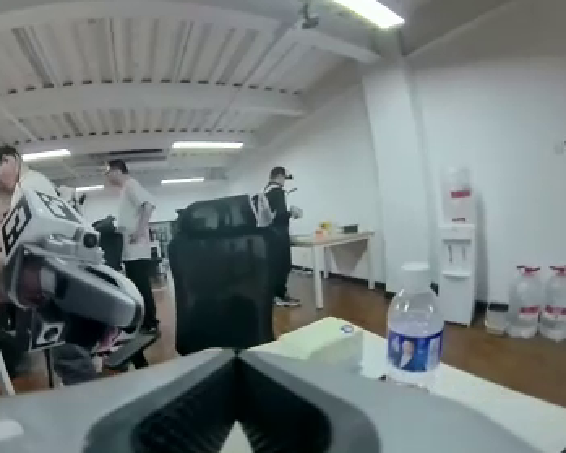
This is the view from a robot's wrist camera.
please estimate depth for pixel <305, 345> roughly 15.5 in
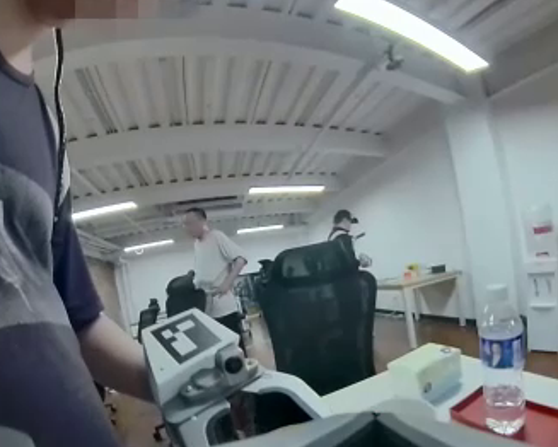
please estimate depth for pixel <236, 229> roughly 212.8 in
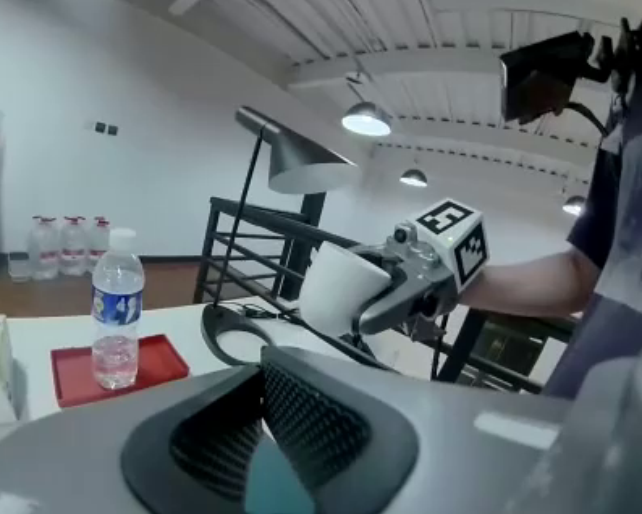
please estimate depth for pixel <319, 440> roughly 2.9 in
